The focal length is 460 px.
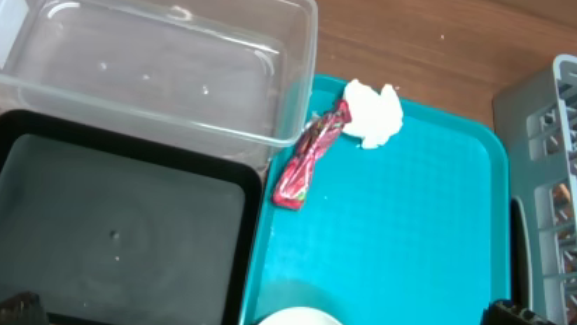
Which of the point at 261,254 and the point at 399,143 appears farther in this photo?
the point at 399,143

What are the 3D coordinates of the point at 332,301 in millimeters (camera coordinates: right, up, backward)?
(46, -148, -490)

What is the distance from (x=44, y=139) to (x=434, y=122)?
469 millimetres

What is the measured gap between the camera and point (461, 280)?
1.775ft

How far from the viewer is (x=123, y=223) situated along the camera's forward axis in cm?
45.4

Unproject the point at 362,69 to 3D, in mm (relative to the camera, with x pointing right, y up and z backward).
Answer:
(97, 124, -609)

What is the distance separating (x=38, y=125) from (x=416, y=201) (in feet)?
1.41

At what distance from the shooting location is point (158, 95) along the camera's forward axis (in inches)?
20.04

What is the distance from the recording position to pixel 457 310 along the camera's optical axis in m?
0.53

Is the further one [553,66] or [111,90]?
[553,66]

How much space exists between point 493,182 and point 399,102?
6.29 inches

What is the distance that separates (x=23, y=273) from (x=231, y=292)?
198 millimetres

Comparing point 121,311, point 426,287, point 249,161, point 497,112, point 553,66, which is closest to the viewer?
point 121,311

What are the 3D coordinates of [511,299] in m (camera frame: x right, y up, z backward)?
(0.260, -0.159, -0.544)

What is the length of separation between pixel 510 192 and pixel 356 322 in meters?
0.27

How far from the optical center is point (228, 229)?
483 mm

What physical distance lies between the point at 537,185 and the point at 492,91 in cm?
17.0

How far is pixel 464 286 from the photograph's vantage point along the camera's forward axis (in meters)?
0.54

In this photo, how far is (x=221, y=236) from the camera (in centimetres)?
47.8

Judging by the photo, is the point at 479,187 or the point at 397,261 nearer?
the point at 397,261

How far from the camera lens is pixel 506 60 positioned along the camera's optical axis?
0.69 meters

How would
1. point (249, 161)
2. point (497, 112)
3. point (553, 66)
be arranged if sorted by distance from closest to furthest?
point (249, 161), point (553, 66), point (497, 112)

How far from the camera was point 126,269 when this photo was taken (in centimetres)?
44.1
